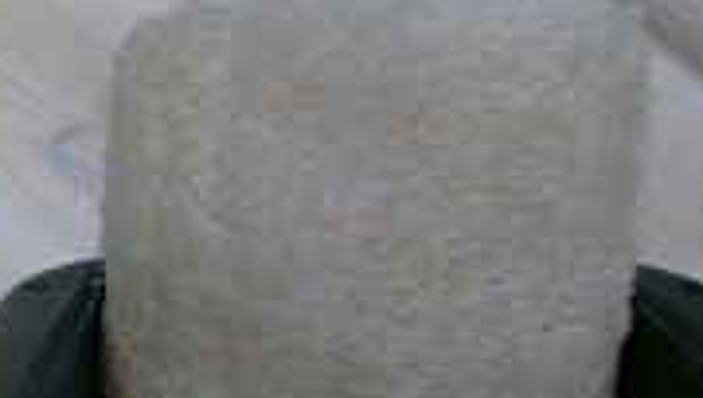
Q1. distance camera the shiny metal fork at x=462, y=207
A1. I can't see the shiny metal fork here.

